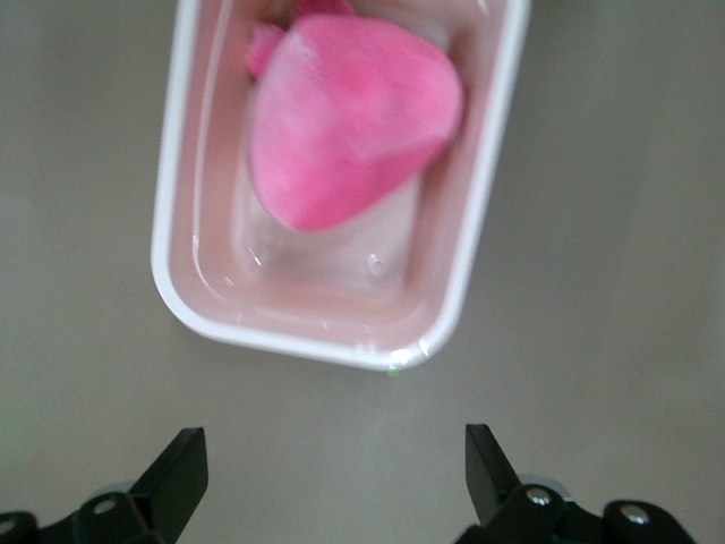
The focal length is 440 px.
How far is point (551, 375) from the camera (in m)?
0.49
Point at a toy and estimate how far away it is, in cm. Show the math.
Location: (352, 115)
Endpoints: (252, 122), (459, 122)
Apparent size = 459 - 252 = 207 px
Real size ~ 16.7 cm
Depth = focal length * real size / apparent size = 440 * 16.7 / 207 = 35.5 cm
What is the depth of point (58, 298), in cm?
46.3
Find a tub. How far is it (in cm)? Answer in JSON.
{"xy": [170, 183], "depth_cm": 32.8}
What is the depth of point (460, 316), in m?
0.47
